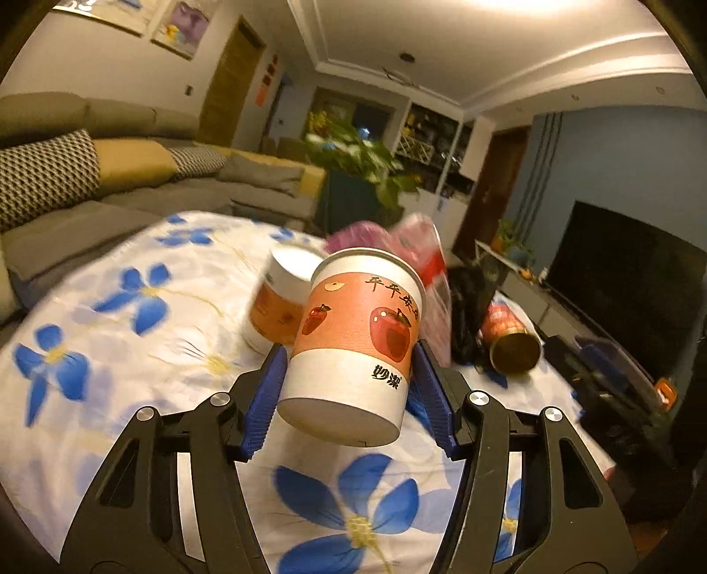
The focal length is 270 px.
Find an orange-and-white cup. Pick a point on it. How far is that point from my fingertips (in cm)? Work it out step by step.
Where the fingertips would meet: at (350, 352), depth ≈ 13.1 cm
Orange-and-white cup: at (344, 387), depth ≈ 8.6 cm
Ahead = object depth − fingertip depth = 8.6 − 13.1 = -4.5 cm
Right of the fingertips ≈ -0.2 cm
Down from the fingertips ≈ 0.1 cm
Total distance = √(ahead² + right² + down²) = √((-4.5)² + (-0.2)² + 0.1²) = 4.5 cm
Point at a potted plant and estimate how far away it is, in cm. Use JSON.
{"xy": [366, 182], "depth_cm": 56.7}
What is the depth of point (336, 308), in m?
0.109
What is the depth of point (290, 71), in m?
3.622
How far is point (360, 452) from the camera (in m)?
0.158
